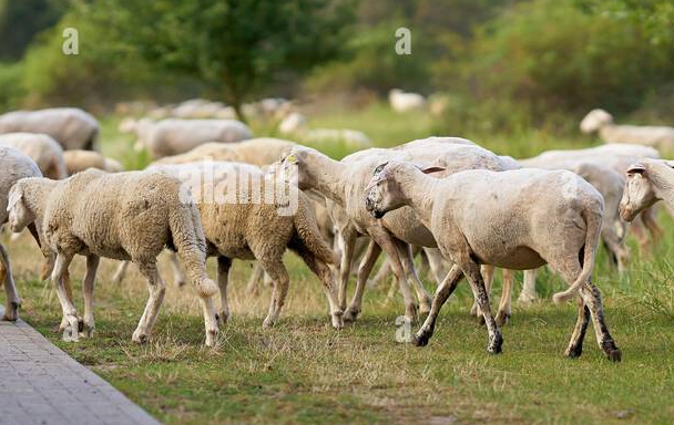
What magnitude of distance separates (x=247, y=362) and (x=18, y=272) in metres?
7.53

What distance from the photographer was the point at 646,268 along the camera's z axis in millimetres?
16055

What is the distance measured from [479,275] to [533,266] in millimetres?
422

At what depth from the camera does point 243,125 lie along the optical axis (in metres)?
28.5

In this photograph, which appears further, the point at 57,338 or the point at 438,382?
the point at 57,338

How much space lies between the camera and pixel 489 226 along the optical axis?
1167cm

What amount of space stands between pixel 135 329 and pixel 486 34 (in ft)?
124

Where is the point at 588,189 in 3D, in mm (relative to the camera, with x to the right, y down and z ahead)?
(1811, -163, 11515)

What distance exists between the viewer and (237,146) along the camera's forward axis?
17.2m

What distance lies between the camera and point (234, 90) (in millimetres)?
35225

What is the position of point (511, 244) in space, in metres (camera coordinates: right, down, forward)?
(1.28, 0.23, 11.66)

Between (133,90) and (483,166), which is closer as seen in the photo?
(483,166)

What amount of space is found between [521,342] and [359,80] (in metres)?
46.3

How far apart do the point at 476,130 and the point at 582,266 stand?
91.3 feet

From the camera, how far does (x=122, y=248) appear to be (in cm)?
1242

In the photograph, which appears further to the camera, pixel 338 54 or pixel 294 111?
pixel 294 111

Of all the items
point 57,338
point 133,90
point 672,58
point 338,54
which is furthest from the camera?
point 133,90

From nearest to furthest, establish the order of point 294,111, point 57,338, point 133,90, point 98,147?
point 57,338 < point 98,147 < point 294,111 < point 133,90

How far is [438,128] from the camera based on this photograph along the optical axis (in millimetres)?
38770

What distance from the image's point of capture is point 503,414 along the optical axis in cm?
962

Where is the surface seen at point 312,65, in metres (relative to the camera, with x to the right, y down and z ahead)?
(-0.56, -3.28, 35.19)

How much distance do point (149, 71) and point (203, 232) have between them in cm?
2359

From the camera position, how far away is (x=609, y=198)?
53.7 ft
